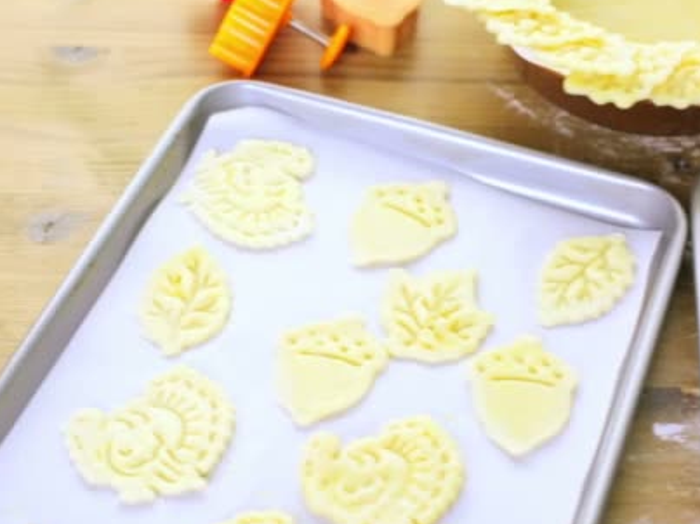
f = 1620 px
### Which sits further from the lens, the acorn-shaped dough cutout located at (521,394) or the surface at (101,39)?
The farther one is the surface at (101,39).

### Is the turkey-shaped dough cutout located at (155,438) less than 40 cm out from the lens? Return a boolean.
false

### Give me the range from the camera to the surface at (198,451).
Somewhere near 76.5 cm.

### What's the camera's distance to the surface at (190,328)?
About 81.1 cm from the camera.

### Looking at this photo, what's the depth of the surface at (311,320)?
The camera is 81.6 cm from the surface at (311,320).

